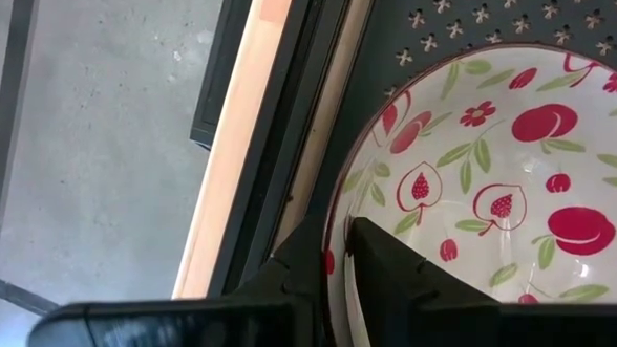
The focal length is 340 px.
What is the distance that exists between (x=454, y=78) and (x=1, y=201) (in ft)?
5.24

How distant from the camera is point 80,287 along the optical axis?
1.20 m

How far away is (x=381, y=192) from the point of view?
11.9cm

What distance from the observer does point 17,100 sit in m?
1.14

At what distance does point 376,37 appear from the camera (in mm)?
137

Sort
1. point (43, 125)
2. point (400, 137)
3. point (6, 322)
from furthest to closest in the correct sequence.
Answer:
point (6, 322) → point (43, 125) → point (400, 137)

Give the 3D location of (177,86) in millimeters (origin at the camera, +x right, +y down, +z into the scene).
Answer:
(-395, -264, 1026)

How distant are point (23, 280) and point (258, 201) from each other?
155.5 cm

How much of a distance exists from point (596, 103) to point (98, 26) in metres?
1.27

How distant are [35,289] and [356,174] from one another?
5.195 ft

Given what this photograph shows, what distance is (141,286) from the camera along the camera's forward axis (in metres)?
1.15

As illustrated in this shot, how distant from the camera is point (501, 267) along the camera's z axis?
0.14 metres

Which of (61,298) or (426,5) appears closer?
(426,5)

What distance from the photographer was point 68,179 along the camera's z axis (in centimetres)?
114.7

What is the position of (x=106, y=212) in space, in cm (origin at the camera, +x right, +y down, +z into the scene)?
(-67.6, 13.0, 113.5)

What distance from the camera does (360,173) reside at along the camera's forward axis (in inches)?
4.22

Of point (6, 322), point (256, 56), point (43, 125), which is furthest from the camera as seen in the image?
point (6, 322)

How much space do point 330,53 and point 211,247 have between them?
0.328ft

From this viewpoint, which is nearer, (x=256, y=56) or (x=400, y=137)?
(x=400, y=137)

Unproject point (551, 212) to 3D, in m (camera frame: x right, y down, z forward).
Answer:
(0.098, 0.016, 0.135)

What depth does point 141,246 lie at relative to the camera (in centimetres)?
112.7

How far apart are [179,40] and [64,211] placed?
0.72m
